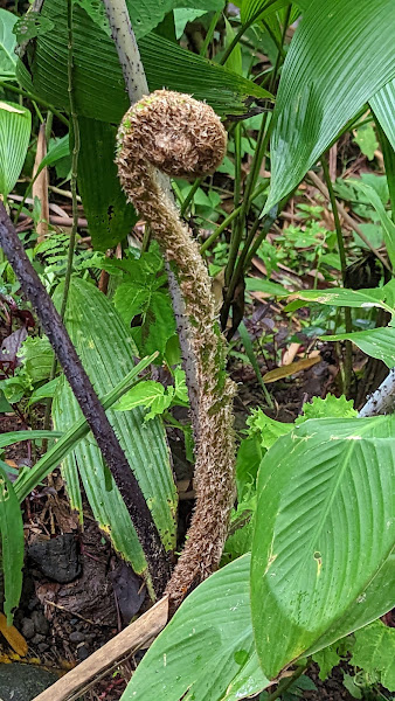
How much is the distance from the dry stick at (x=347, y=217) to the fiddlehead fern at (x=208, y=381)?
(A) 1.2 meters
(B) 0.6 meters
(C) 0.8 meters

(C)

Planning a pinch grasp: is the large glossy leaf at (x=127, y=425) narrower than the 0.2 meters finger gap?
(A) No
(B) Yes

(B)

